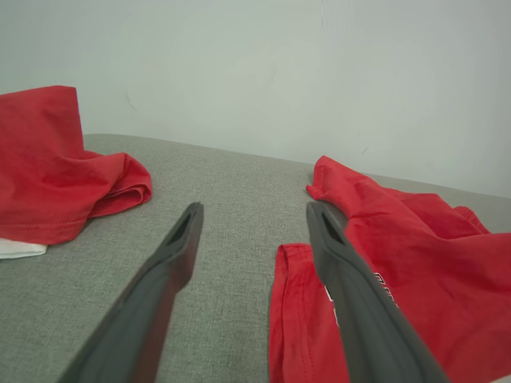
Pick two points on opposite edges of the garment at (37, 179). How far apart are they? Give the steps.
Real size ≈ 12.8 cm
Edges: (37, 89), (38, 243)
Size in the image = √((38 − 37)² + (243 − 89)²) = 154 px
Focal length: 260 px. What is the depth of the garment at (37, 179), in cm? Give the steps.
Distance = focal length × real size ÷ size in the image = 260 × 12.8 ÷ 154 = 21.6 cm
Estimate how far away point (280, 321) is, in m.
0.180
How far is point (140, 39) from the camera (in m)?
0.517
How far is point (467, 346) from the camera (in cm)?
17.3
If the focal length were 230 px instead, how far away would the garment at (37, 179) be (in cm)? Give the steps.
Distance = focal length × real size ÷ size in the image = 230 × 12.8 ÷ 154 = 19.1 cm
